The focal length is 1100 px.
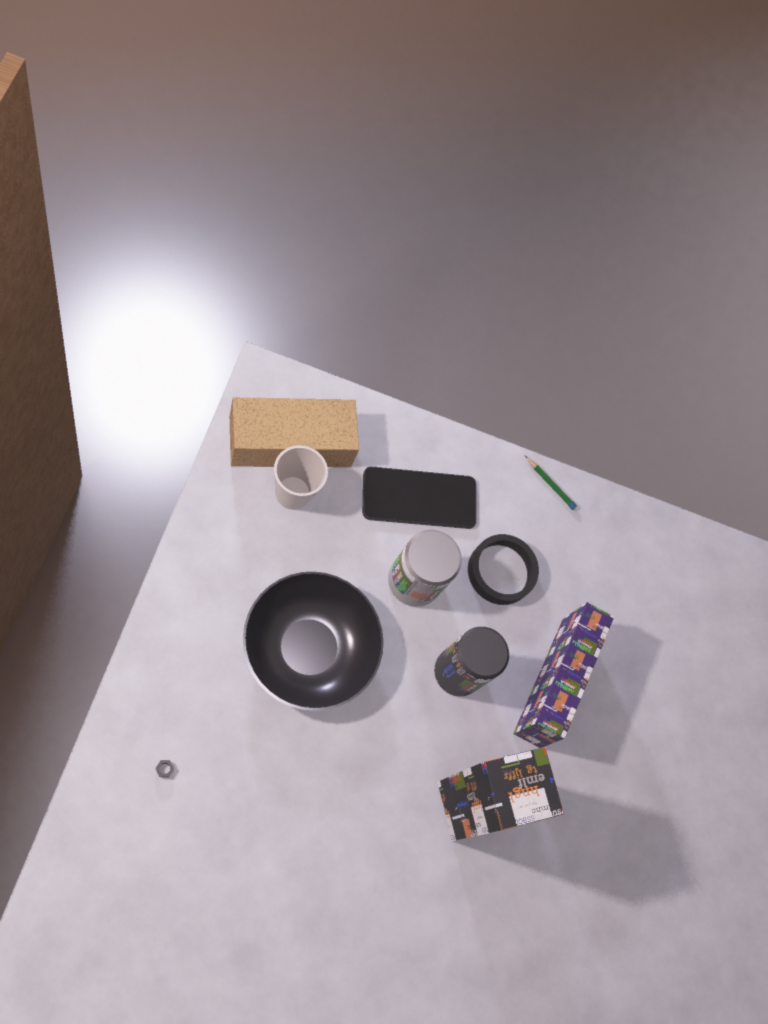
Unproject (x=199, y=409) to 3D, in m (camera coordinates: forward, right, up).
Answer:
(2.383, -0.401, 0.223)

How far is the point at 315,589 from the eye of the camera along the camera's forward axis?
55.67 inches

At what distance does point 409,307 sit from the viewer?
257.9 centimetres

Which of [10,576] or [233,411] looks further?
[10,576]

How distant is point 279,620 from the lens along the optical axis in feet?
4.615

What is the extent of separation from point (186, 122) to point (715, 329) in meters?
1.392

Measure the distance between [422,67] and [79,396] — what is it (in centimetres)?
127.1

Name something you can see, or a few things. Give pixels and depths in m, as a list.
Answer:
- bowl (313, 641): 1.409 m

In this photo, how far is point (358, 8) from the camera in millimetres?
2852

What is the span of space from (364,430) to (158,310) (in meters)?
1.083

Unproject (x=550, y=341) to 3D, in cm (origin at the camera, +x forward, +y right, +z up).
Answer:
(262.7, 39.9, 40.9)

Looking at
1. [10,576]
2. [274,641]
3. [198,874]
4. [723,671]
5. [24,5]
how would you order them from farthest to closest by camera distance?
[24,5] → [10,576] → [723,671] → [274,641] → [198,874]

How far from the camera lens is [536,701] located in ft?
4.575

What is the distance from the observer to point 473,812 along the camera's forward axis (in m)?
1.260

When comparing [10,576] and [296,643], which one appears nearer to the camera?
[296,643]

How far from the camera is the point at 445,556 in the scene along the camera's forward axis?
4.499 ft

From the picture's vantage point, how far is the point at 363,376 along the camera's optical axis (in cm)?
249.2

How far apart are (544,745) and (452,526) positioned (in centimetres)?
31.6
